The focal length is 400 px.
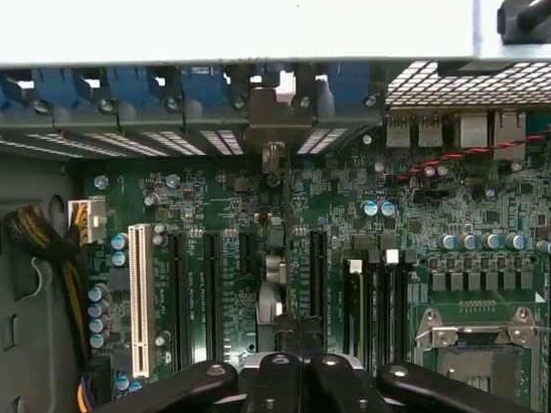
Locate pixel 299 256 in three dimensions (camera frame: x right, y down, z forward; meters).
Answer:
(0.014, 0.030, 0.233)

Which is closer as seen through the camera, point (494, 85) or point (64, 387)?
point (494, 85)

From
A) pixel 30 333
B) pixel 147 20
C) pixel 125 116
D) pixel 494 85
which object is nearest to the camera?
pixel 147 20

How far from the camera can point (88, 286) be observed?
0.230m

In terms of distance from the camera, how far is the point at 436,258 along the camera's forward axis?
23.5 centimetres

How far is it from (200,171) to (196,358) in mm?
110

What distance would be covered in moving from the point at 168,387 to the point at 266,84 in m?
0.089

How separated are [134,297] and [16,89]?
13.6cm

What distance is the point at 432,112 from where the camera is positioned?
20.6 centimetres

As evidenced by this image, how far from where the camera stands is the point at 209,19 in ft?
0.265

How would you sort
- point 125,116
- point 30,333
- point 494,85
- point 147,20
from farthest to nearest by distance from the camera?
point 30,333, point 494,85, point 125,116, point 147,20

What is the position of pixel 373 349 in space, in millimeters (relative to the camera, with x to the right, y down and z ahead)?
(58, 84, 234)

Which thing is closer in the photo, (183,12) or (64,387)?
(183,12)

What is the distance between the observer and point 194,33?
0.265 ft

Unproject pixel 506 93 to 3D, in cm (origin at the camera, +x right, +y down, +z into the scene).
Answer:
(10.3, -5.0, 17.6)

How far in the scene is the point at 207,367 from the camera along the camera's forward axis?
0.102m

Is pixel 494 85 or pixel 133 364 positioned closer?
pixel 494 85

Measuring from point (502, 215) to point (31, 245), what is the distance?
248 millimetres

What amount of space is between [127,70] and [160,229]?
127mm

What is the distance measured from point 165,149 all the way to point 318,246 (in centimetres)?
10.0

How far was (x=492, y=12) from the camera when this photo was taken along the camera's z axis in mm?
83

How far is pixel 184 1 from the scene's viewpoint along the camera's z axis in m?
0.080

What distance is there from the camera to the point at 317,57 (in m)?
0.082
